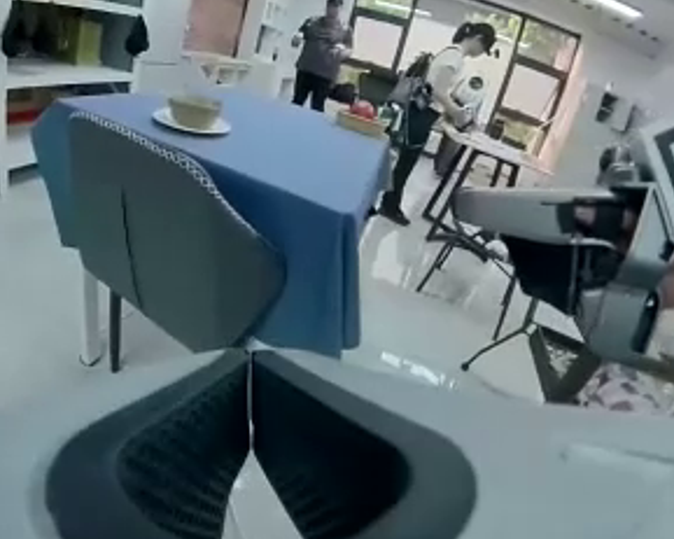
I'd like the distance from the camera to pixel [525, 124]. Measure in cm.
Close to 490.2 cm.

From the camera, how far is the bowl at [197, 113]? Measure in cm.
Somewhere near 53.8 cm.

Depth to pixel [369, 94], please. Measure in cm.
It's about 368.6 cm away.

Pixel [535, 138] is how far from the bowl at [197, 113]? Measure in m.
Roughly 5.755 m.

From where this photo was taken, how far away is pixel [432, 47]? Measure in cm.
Looks like 471.1 cm.

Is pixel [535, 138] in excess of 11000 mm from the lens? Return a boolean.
False

